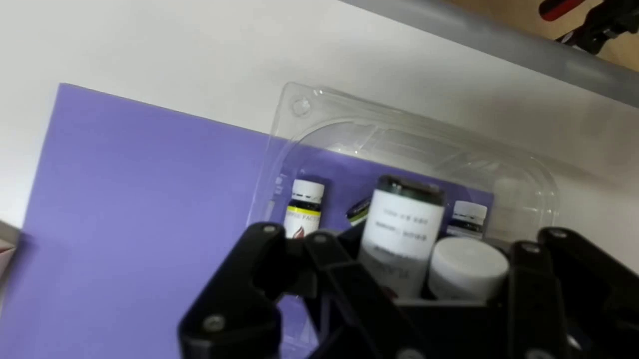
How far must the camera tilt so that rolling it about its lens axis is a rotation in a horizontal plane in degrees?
5 deg.
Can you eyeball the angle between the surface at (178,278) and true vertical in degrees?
90 deg.
